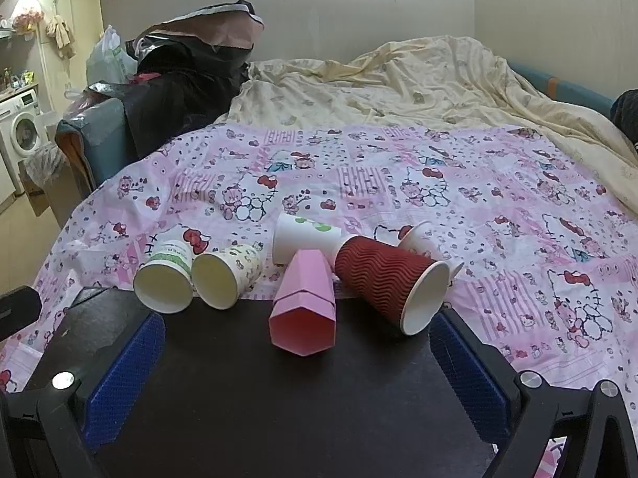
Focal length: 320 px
Measuring how far the red ribbed cup at 381,272 is from the small white cup at 223,274, with the tape's end hooked on the small white cup at 223,274, which way does the tape run across the photo: left or right?
right
If a spotlight sweeping sideways lit the small white cup at 223,274 first and then the red ribbed cup at 381,272, which way was it moving, right or left?
right
